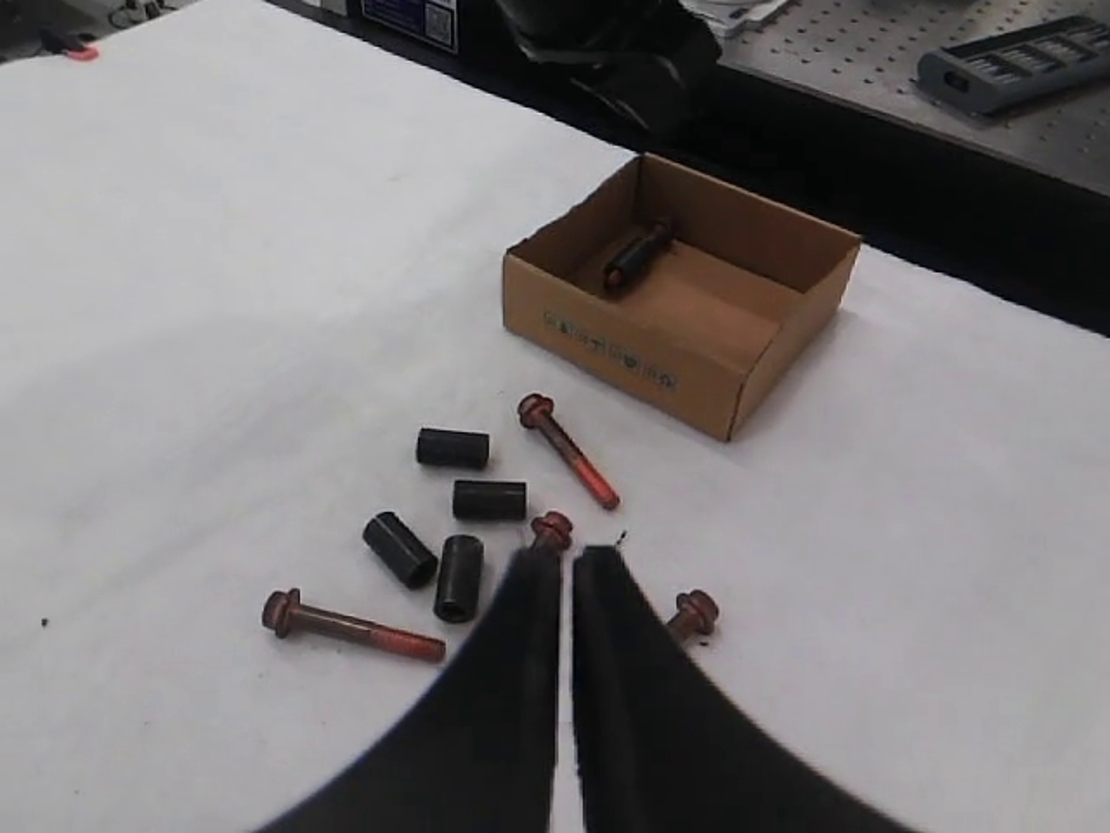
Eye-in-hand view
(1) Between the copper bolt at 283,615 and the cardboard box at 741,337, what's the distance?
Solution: 0.289 metres.
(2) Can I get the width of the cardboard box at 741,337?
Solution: 0.159 metres.
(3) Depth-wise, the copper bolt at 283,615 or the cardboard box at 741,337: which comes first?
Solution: The copper bolt.
